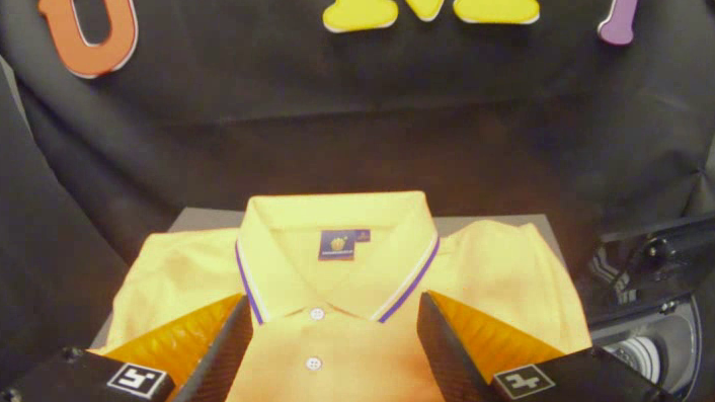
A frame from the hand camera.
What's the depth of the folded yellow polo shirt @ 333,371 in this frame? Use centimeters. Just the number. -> 18.4
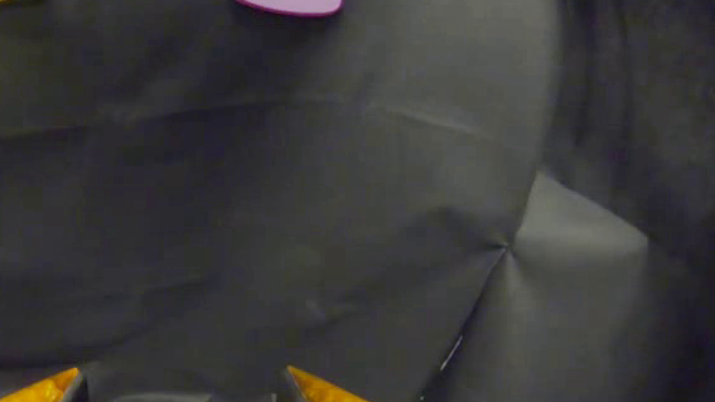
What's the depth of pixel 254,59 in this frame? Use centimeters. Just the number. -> 40.6
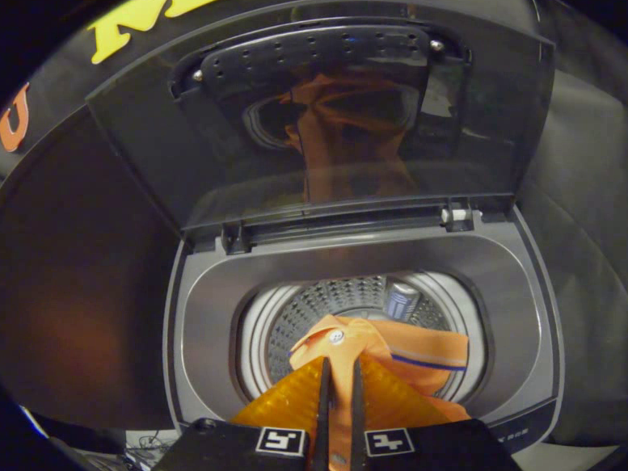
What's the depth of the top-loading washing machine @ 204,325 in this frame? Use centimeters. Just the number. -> 25.5
